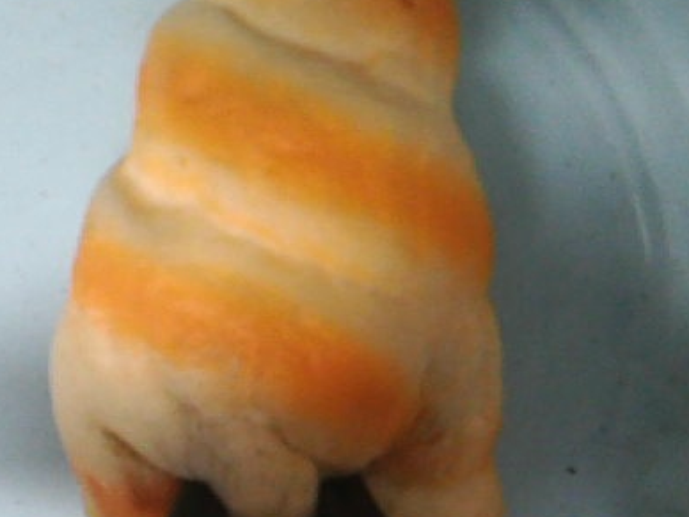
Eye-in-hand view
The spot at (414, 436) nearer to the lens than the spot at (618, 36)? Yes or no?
yes

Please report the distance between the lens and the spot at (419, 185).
0.104 m

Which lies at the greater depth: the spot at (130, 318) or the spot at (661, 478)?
the spot at (661, 478)

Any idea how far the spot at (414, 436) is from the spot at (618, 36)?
0.072 m

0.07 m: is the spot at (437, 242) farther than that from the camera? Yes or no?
yes

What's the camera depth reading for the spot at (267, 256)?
0.096 m

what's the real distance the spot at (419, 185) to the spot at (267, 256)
0.021 m

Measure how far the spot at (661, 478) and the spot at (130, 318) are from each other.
0.104 m

